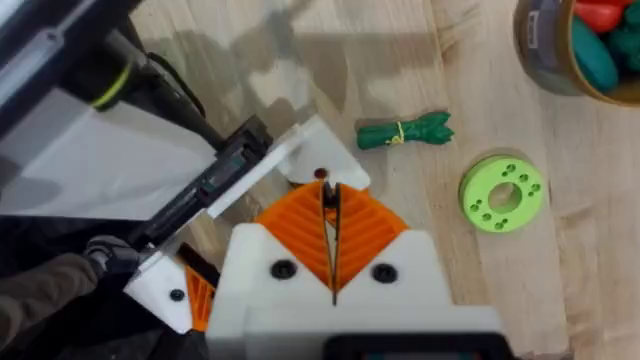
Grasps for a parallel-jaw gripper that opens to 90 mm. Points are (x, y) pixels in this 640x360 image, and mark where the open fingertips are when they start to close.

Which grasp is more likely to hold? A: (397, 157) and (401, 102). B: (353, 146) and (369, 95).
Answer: A

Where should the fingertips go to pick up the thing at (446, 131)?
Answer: [[403, 147], [405, 109]]

